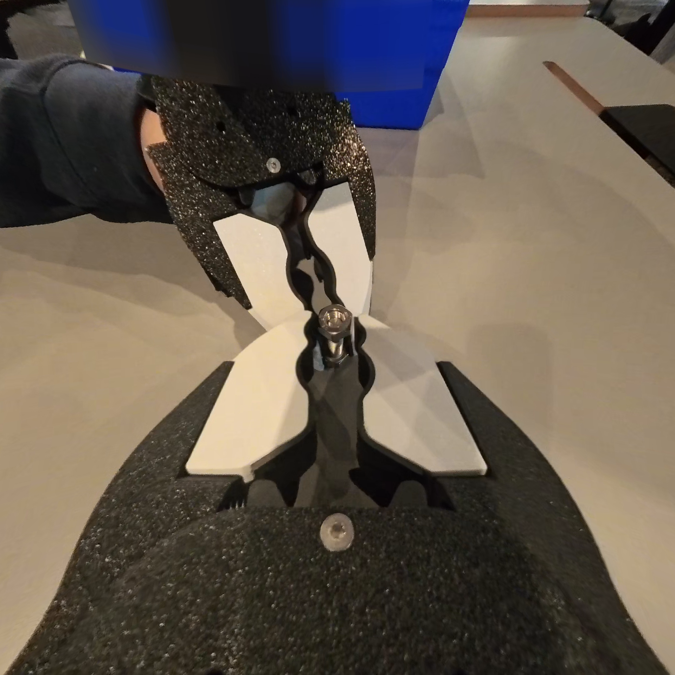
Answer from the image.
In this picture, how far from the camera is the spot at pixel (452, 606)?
Around 4.1cm.
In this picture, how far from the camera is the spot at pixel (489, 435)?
Around 7.0cm.
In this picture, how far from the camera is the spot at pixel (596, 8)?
Around 255.3cm.
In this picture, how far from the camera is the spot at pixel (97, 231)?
Around 21.4cm.
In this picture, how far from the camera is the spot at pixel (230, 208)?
Around 12.3cm.
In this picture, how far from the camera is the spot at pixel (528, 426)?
Around 16.3cm.
